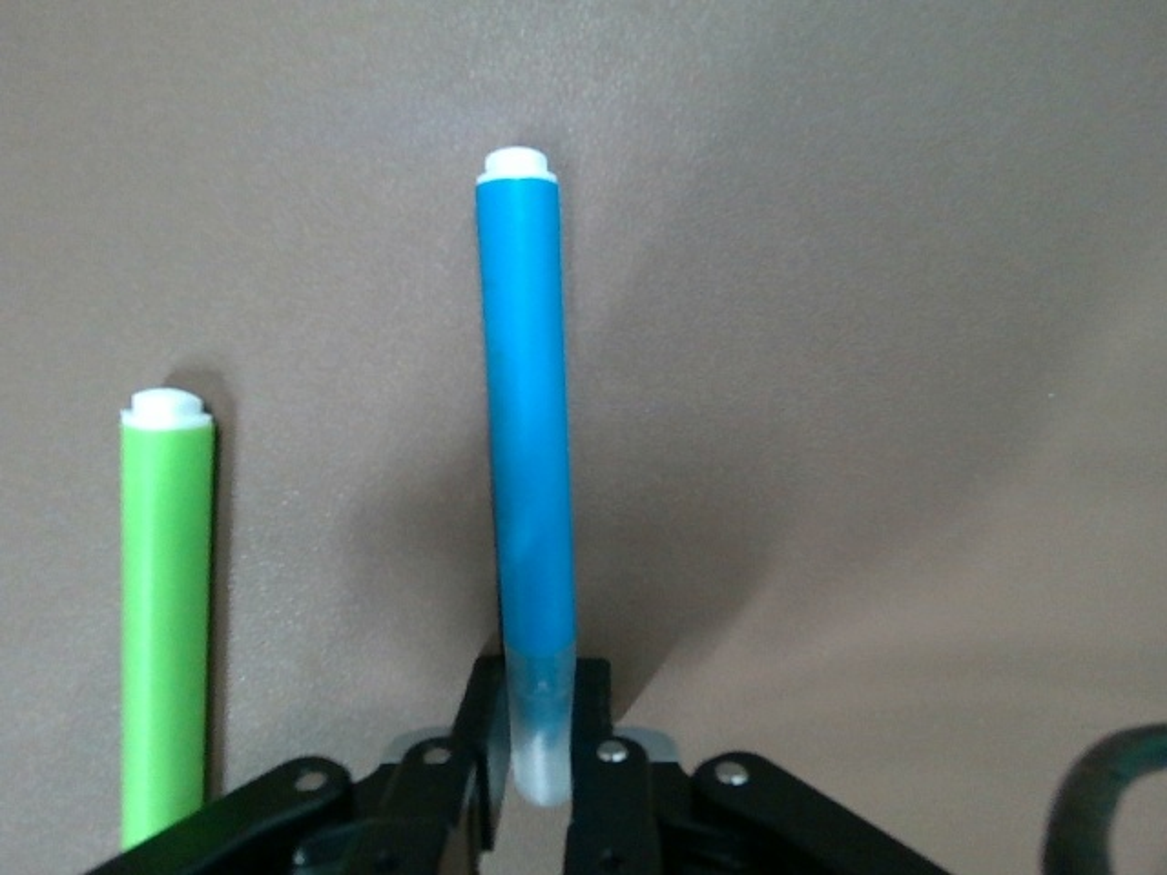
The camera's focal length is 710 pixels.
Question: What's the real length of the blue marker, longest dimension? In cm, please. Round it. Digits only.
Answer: 13

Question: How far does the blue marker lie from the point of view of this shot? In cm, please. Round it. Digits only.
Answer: 13

